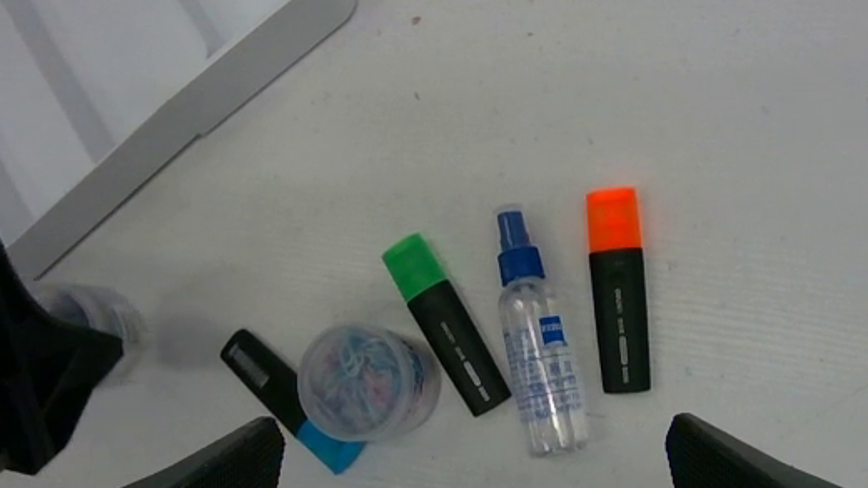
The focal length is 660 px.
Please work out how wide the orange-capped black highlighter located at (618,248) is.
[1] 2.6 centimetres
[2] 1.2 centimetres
[1] 2.6 centimetres
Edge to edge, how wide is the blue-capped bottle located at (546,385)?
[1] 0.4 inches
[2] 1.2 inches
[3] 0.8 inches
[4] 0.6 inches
[2] 1.2 inches
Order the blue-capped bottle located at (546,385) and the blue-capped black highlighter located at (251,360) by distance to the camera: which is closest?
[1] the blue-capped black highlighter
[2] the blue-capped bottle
[2] the blue-capped bottle
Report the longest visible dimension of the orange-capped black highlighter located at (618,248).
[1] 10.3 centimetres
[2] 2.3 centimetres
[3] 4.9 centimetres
[1] 10.3 centimetres
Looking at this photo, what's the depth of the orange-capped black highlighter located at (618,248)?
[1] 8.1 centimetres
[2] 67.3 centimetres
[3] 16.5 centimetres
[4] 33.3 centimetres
[4] 33.3 centimetres
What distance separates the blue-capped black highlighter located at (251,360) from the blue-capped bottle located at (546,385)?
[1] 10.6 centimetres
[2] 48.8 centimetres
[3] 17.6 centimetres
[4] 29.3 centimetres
[3] 17.6 centimetres
